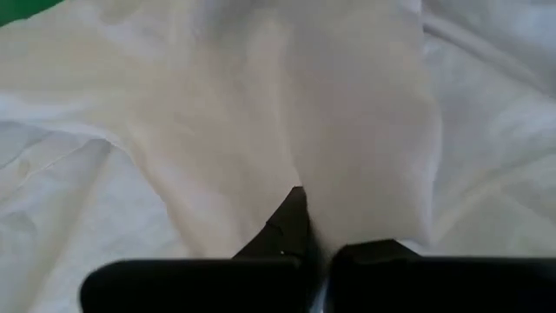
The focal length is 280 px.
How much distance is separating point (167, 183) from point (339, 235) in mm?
186

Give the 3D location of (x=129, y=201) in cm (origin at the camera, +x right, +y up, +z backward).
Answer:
(-13.0, -3.8, -24.7)

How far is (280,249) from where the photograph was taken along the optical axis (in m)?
0.06

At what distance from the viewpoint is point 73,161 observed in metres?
0.26

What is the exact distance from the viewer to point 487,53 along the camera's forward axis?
20.9cm

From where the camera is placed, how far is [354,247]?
63 mm

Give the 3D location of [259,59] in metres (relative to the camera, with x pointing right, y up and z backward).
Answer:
(-0.014, 0.075, -0.216)

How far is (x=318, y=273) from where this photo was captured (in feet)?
0.26

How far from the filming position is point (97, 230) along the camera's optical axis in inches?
9.74

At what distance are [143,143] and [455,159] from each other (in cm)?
24.3

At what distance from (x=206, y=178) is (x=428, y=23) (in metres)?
0.21

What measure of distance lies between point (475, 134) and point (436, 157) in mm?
37

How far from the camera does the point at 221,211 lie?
21.5 centimetres

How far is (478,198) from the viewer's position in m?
0.20

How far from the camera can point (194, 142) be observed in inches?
8.85

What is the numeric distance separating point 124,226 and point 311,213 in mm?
219

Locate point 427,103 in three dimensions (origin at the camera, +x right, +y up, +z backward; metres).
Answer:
(0.107, 0.038, -0.200)

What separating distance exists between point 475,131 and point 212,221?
0.21 m
